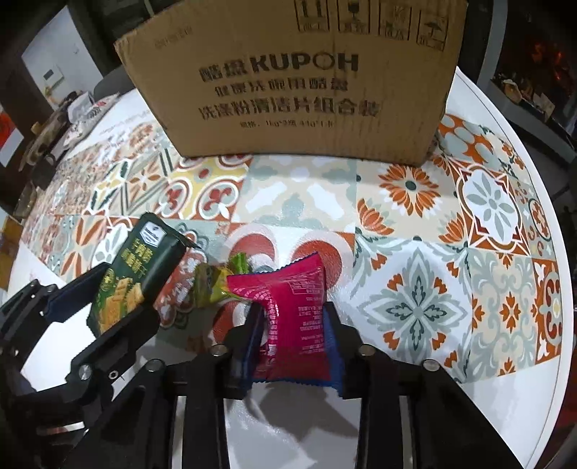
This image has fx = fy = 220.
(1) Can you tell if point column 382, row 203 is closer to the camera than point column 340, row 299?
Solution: no
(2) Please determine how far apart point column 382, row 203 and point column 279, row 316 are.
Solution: roughly 11.1 cm
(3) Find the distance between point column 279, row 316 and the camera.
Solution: roughly 10.3 cm
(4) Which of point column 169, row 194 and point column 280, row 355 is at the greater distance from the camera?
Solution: point column 169, row 194
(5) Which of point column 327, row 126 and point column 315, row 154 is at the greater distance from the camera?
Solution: point column 315, row 154
